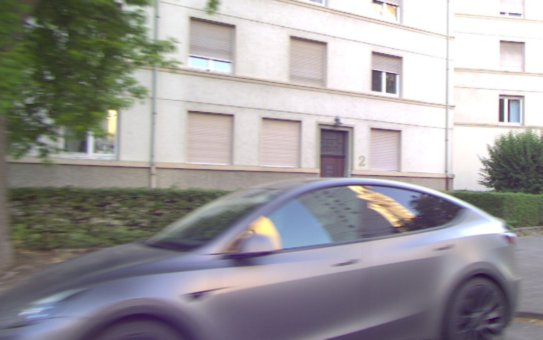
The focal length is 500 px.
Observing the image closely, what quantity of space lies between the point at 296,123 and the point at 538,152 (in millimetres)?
9369

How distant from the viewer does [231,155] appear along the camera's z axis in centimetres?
1758

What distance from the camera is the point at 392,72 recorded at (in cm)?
2129

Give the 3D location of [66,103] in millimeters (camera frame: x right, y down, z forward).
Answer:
(-3781, -1175, 9847)

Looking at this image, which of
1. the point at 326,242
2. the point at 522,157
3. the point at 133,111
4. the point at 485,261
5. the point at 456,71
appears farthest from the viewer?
the point at 456,71

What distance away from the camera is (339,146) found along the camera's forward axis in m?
20.3

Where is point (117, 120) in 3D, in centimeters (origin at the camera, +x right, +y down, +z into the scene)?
(-467, -147, 1609)

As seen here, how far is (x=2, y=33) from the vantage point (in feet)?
23.0

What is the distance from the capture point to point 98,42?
8969 mm

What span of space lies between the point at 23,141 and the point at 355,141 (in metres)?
13.0

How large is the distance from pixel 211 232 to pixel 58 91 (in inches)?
277

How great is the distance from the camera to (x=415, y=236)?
4.08 metres

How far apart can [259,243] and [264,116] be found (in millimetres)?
15134

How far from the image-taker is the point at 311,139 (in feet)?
62.0

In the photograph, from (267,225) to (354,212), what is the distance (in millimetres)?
1386

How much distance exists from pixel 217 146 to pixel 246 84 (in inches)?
92.6

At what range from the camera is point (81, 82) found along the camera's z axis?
9085 mm

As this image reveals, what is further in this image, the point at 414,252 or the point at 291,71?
the point at 291,71

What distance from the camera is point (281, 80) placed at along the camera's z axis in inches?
723

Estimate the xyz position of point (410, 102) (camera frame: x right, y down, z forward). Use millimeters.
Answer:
(5971, -2764, 20948)

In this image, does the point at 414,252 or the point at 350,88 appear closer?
the point at 414,252

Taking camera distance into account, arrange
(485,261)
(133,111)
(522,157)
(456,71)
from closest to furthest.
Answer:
(485,261)
(133,111)
(522,157)
(456,71)

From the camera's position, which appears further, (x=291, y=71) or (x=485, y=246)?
(x=291, y=71)
